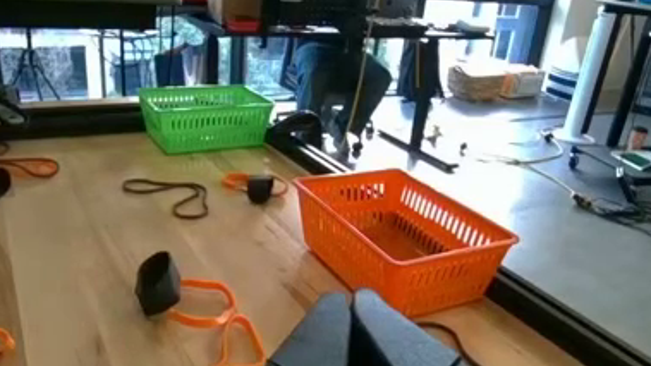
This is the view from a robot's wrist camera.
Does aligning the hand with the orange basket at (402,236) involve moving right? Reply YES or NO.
YES

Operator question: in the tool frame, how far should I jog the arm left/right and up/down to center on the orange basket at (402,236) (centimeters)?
7.8 centimeters right, then 13.4 centimeters down

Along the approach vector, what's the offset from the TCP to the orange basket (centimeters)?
Around 36.3 centimeters

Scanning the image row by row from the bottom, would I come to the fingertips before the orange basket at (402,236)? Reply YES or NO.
YES

